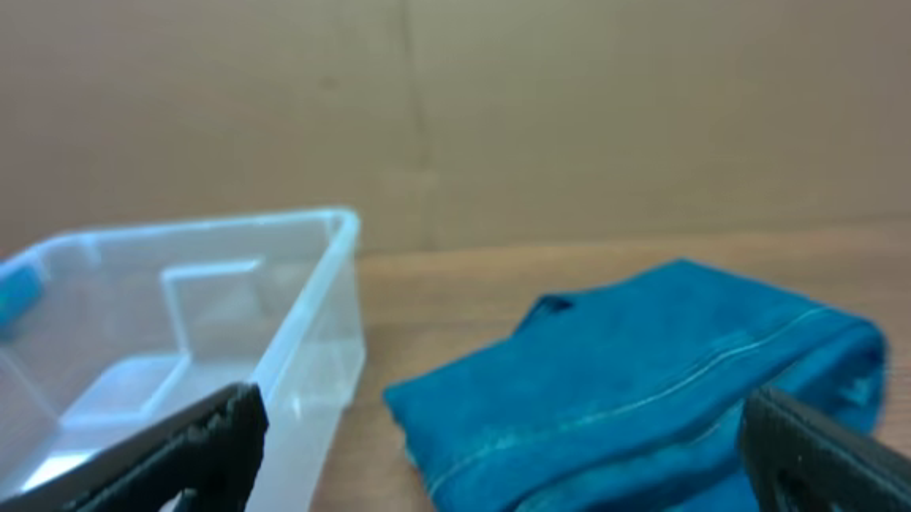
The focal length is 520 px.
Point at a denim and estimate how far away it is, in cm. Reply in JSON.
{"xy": [578, 419], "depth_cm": 30.3}
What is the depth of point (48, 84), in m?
0.59
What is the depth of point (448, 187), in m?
0.63
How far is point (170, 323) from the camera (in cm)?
46.4
